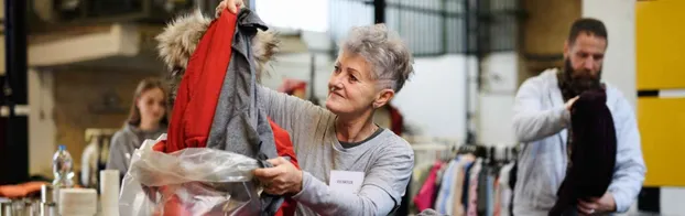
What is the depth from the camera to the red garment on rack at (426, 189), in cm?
522.7
